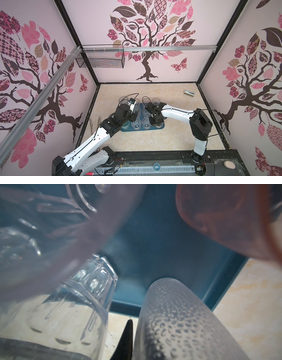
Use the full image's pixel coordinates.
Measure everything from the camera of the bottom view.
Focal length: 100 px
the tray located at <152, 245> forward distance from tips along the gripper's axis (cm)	4.0
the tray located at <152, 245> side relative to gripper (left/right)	right
